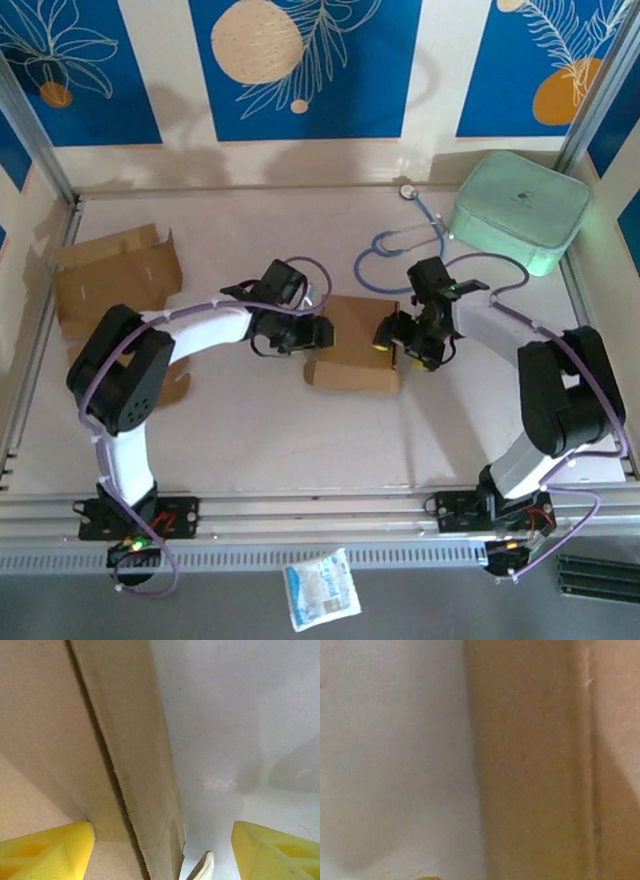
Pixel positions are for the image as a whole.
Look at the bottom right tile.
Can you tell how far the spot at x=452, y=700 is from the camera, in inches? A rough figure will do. 4
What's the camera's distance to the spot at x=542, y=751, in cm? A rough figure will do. 8
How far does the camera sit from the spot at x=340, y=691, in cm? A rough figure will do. 10
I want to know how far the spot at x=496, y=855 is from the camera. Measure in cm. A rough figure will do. 11
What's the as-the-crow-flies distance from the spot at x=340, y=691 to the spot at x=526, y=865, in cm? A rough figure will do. 6
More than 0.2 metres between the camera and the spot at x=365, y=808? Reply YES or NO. NO.
